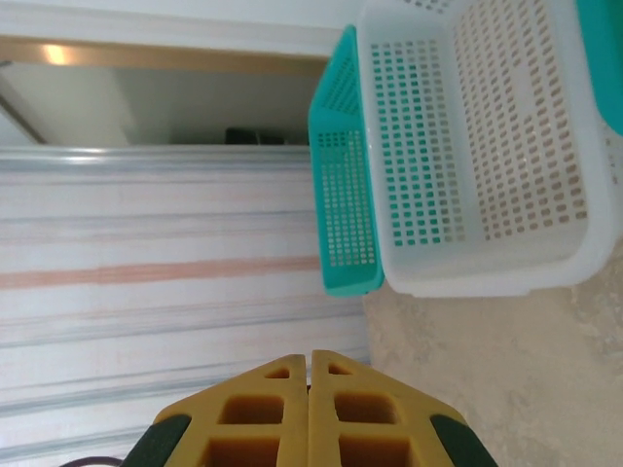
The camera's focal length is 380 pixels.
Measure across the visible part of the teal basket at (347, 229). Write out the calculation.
True size ~ 35.9 cm
Opposite edges: (328, 64), (354, 295)
Apparent size = sqrt((354 - 328)**2 + (295 - 64)**2) = 232 px
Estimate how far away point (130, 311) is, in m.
0.75
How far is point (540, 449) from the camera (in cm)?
35.7
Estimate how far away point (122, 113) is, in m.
3.34
